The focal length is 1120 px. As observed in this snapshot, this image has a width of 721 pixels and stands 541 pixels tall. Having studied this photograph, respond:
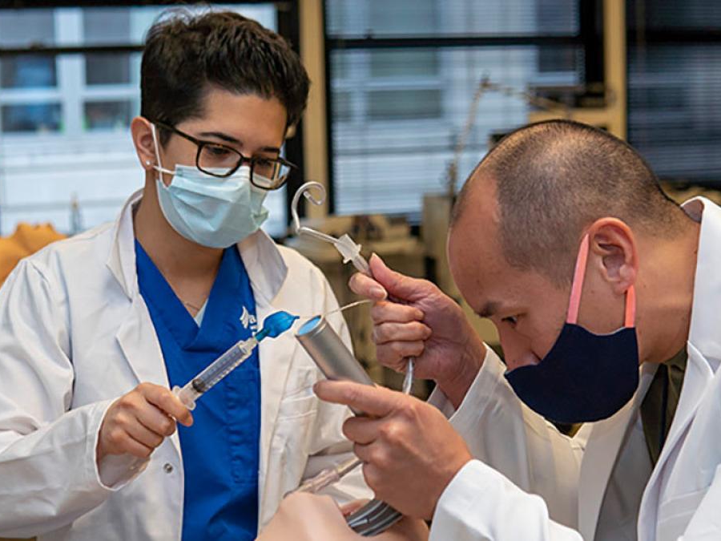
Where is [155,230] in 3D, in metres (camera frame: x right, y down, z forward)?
(-0.31, -0.06, 1.70)

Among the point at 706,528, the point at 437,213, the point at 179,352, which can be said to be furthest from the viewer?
the point at 437,213

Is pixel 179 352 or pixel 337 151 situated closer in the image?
pixel 179 352

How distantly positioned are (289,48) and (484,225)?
59 centimetres

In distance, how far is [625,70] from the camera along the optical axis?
4.86 m

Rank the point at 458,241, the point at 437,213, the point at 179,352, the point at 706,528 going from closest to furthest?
the point at 706,528 → the point at 458,241 → the point at 179,352 → the point at 437,213

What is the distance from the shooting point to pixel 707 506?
109 centimetres

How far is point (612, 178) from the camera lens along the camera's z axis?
1.23 m

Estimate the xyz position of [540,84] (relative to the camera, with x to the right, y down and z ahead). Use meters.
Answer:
(0.78, -0.80, 4.81)

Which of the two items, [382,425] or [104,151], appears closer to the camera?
[382,425]

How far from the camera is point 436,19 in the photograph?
468cm

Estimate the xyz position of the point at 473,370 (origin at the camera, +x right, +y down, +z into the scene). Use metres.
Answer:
(0.15, 0.14, 1.52)

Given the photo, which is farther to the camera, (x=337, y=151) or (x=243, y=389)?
(x=337, y=151)

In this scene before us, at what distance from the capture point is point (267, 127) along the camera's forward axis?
163 cm

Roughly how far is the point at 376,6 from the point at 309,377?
10.4ft

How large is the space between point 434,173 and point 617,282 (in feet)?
11.7

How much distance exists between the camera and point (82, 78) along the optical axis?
4289mm

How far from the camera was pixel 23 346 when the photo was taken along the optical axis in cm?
151

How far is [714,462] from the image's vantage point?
3.87 feet

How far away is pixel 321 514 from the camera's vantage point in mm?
1191

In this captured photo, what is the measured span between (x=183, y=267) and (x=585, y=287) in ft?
2.34

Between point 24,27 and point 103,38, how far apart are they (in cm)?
29

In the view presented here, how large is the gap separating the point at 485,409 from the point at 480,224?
1.18ft
